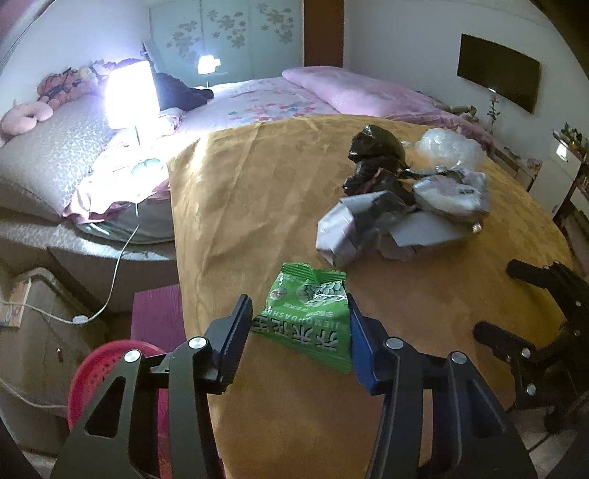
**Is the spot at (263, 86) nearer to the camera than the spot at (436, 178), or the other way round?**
The spot at (436, 178)

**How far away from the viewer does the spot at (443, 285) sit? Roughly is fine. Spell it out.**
Fifteen centimetres

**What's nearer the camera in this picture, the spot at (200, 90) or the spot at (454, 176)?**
The spot at (454, 176)

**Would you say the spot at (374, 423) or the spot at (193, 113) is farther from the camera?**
The spot at (193, 113)

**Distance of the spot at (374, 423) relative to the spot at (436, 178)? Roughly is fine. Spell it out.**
Seventeen centimetres

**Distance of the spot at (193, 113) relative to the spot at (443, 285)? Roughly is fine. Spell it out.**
One hundred twenty-nine centimetres

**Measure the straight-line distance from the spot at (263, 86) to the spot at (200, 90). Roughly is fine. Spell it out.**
Forty-eight centimetres

